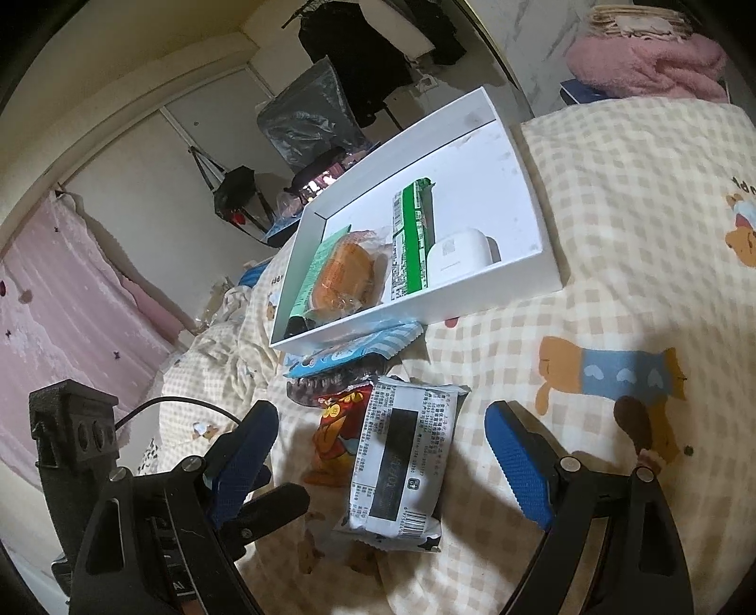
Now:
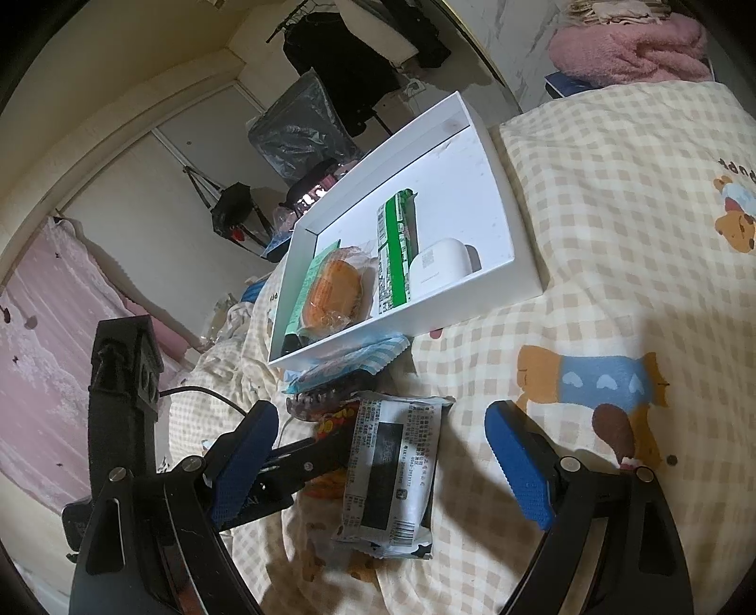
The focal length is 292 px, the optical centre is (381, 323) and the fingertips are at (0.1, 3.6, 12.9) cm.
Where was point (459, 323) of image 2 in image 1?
[477, 313]
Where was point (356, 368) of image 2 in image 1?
[367, 352]
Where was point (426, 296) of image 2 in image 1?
[444, 284]
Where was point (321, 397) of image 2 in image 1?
[324, 382]
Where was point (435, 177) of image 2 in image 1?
[455, 168]
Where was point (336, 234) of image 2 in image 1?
[346, 219]
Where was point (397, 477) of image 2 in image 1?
[409, 466]
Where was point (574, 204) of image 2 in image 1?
[597, 204]
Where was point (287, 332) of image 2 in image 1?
[292, 314]
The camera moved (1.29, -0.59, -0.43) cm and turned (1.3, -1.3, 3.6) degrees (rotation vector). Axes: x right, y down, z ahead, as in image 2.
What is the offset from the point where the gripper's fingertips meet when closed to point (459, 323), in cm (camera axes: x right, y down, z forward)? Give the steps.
Match in image 1: (477, 313)
Lens distortion: small
Without the rotation = (477, 313) rotated by (-1.3, 1.3, -3.6) degrees = (484, 313)
Parallax in x = 484 − 459 = 25 px
Pixels from centre = 484 − 381 = 103 px
Depth = (focal length × move right − pixels from centre × move ahead) / parallax = (292 × 1.29 − 103 × (-0.43)) / 25 = (376.68 − (-44.29)) / 25 = 420.97 / 25 = 16.8 cm
Right of the camera = (x − centre x) × depth / focal length = (459 − 381) × 16.8 / 292 = 4.5 cm
Down from the camera = (y − centre y) × depth / focal length = (323 − 323) × 16.8 / 292 = 0.0 cm
From the fingertips = (right, down, depth) − fingertips = (4.5, 0.0, 16.8) − (0.1, 3.6, 12.9) = (4.4, -3.6, 3.9) cm
Between the fingers? no
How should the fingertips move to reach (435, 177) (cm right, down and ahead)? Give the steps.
Match in image 1: (455, 168)
Lens distortion: too large to triangulate
Estimated depth ≈ 22.5 cm
Right of the camera ≈ 4.6 cm
Down from the camera ≈ -12.6 cm
From the fingertips = (right, down, depth) − fingertips = (4.6, -12.6, 22.5) − (0.1, 3.6, 12.9) = (4.5, -16.2, 9.6) cm
Between the fingers? no
